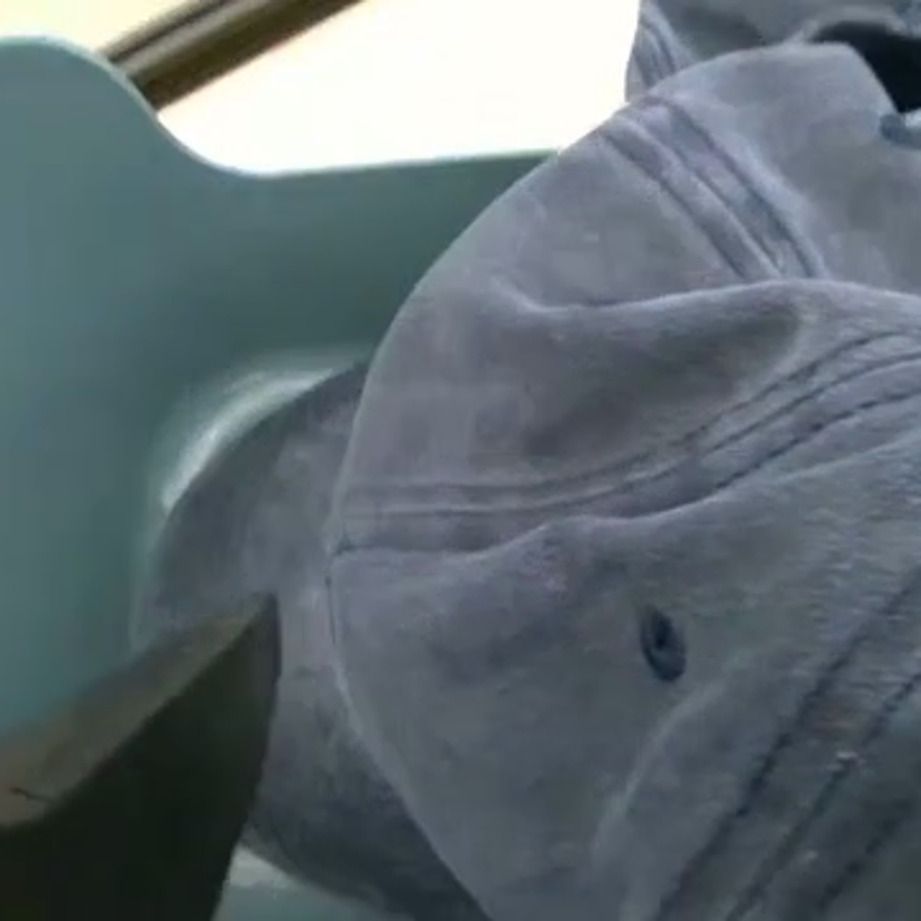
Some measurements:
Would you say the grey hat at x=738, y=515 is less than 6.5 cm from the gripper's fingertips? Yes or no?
Yes

